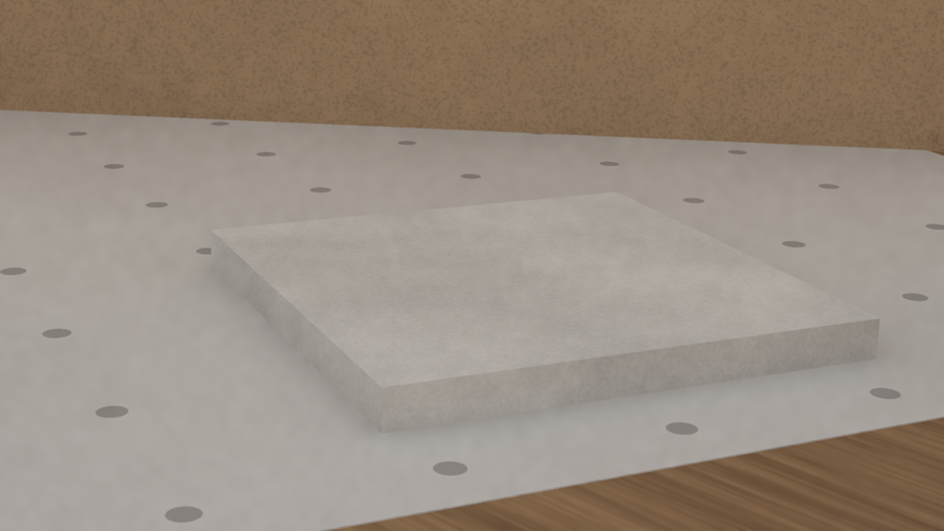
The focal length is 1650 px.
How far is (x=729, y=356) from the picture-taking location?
11.23 inches

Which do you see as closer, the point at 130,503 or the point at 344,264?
the point at 130,503

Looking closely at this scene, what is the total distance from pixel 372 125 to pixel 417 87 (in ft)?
0.058

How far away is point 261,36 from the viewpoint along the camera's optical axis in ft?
1.558

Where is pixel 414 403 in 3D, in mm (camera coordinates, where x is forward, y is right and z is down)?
(261, -9, 22)

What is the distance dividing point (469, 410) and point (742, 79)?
227mm

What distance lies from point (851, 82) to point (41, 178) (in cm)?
22.2

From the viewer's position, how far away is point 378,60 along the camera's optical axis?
47.4 centimetres

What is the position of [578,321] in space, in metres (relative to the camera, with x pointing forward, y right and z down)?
(0.291, 0.019, 0.010)

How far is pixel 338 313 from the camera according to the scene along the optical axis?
29.2cm

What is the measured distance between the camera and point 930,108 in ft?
1.521

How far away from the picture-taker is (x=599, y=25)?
1.526 feet

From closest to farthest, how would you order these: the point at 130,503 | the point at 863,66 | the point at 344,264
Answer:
the point at 130,503
the point at 344,264
the point at 863,66

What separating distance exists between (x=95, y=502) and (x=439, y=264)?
0.347 feet

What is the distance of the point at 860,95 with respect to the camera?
46.4 centimetres

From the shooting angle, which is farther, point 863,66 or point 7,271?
point 863,66

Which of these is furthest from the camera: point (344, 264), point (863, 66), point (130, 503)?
point (863, 66)

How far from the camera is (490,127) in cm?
47.6

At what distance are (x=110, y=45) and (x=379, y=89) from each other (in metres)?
0.080

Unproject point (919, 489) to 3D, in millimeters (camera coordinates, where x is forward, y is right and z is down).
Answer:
(246, 67, 33)

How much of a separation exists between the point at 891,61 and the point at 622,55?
7.5 cm

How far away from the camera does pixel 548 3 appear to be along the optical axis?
18.29 inches

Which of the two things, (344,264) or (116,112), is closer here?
(344,264)
